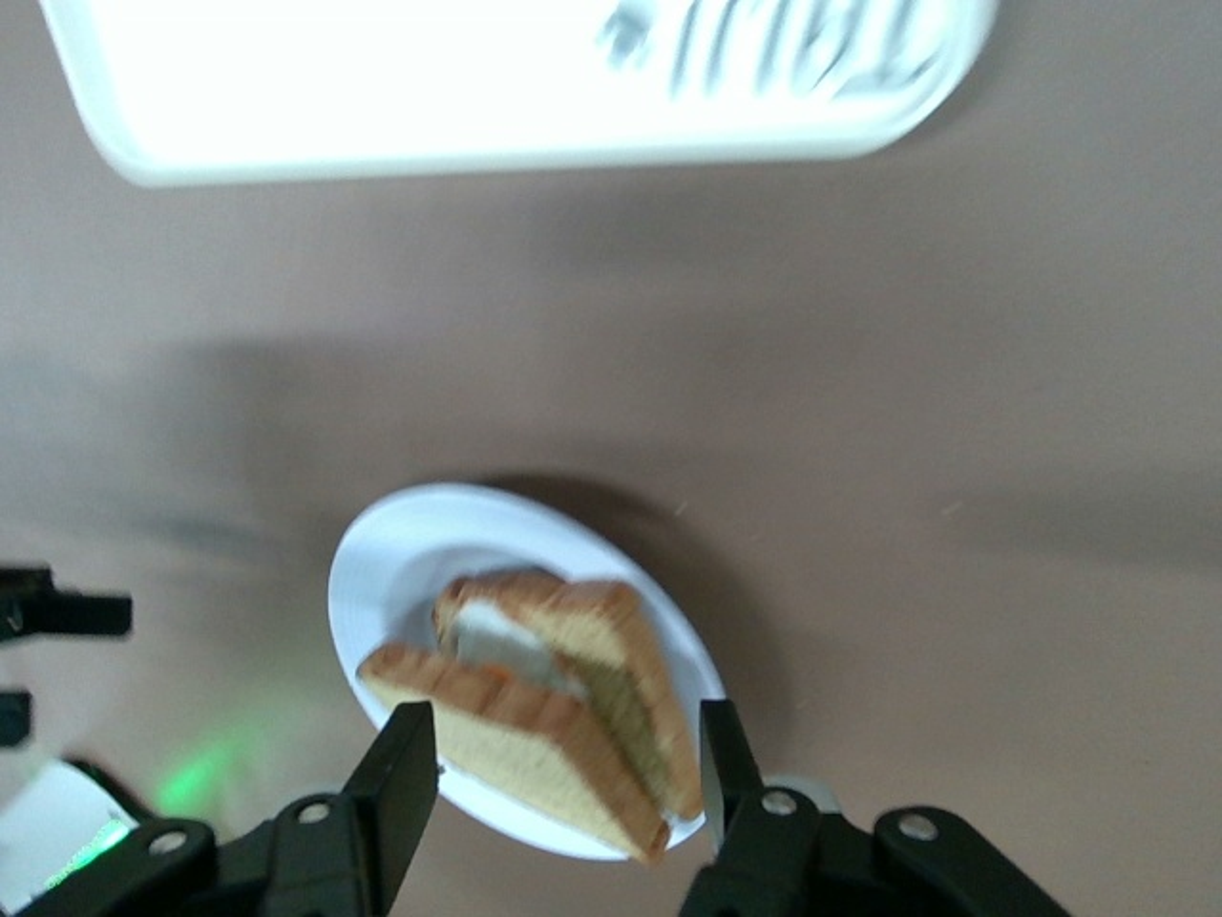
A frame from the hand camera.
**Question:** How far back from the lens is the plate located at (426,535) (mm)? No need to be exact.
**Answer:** 328 millimeters

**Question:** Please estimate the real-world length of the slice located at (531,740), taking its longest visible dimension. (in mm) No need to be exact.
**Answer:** 141 millimeters

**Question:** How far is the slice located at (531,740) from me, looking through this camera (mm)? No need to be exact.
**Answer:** 273 millimeters

